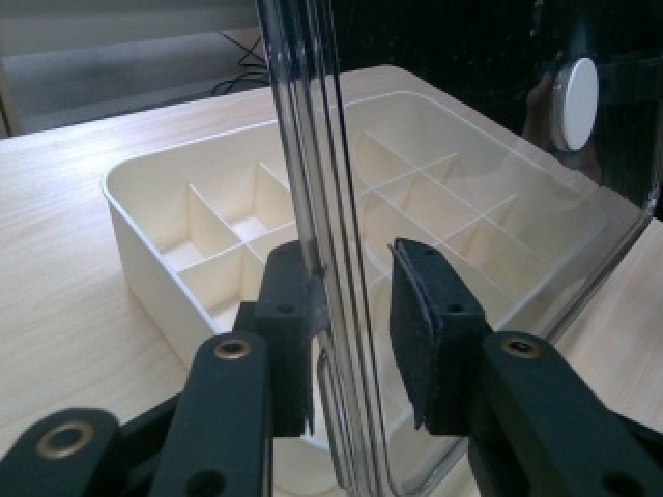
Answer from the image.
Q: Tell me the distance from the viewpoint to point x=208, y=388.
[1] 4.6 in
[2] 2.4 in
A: [2] 2.4 in
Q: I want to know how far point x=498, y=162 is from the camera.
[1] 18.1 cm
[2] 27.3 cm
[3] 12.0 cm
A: [1] 18.1 cm
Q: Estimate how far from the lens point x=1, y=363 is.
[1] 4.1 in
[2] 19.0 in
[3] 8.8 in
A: [3] 8.8 in
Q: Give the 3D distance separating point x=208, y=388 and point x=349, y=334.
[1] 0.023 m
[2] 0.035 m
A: [2] 0.035 m
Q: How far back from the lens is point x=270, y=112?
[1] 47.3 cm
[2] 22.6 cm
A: [1] 47.3 cm
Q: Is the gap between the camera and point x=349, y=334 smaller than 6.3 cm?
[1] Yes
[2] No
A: [2] No
